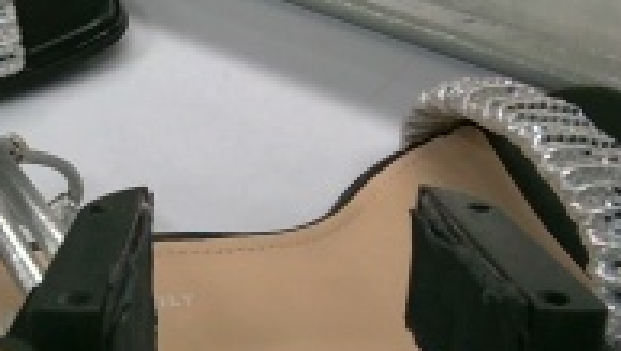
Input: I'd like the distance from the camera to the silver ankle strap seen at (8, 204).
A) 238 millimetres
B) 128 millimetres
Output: B
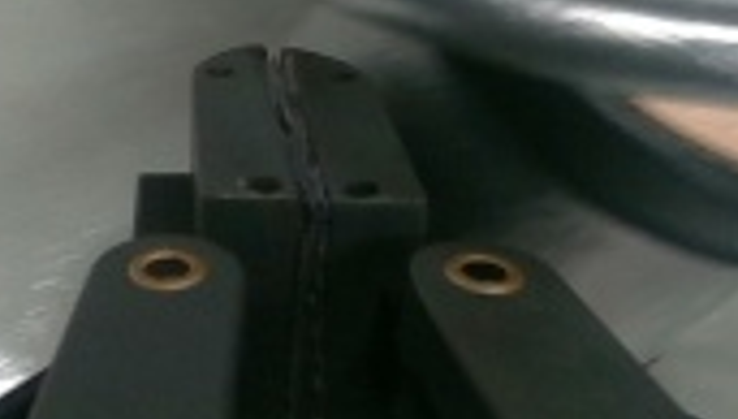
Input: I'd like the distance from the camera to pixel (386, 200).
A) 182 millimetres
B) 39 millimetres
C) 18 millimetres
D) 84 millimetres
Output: D
